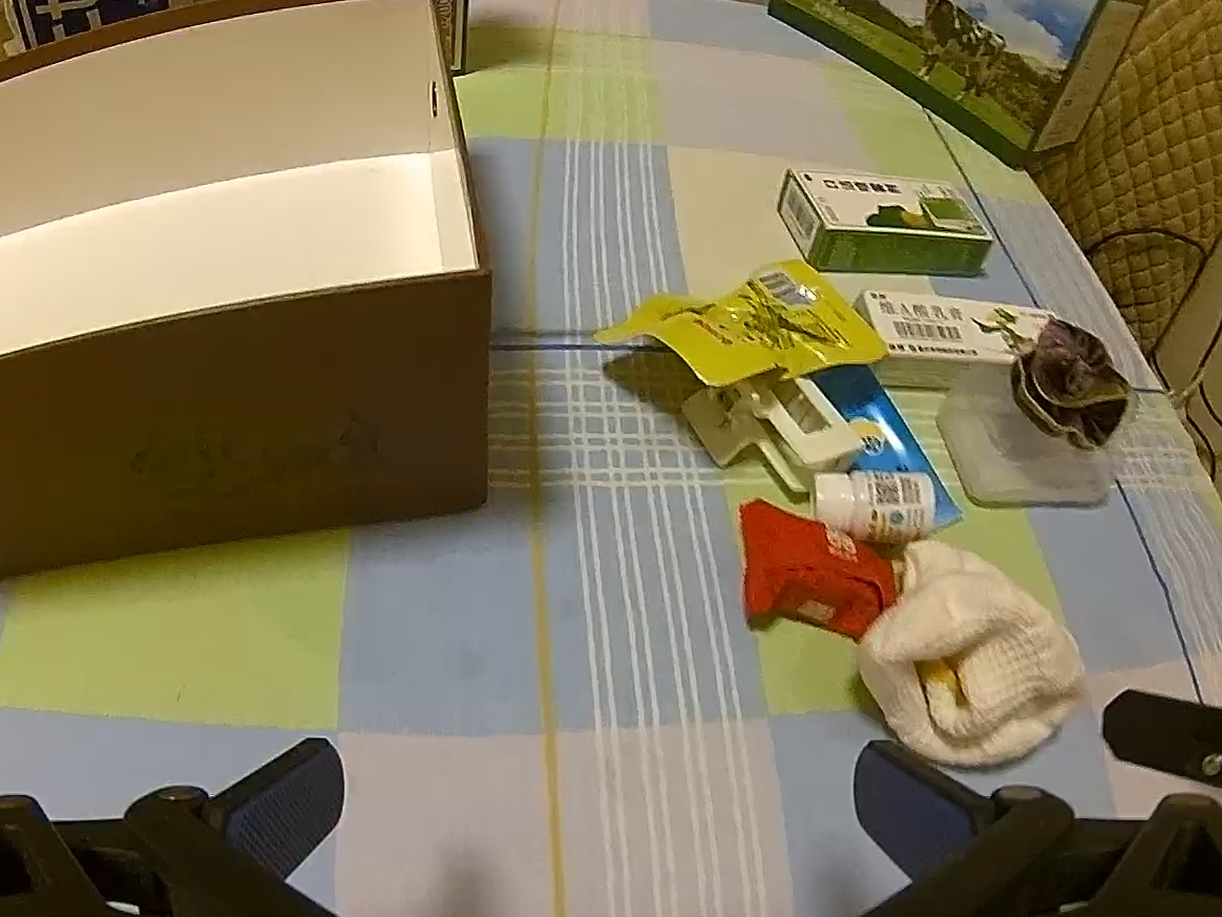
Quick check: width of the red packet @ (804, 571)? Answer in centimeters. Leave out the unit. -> 3.8
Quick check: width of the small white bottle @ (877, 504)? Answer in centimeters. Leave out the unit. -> 2.8
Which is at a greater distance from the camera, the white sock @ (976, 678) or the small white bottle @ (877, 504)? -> small white bottle
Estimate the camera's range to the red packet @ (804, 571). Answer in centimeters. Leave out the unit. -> 27.1
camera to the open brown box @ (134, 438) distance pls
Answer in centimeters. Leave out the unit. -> 21.1
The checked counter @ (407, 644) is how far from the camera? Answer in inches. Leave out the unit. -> 10.5
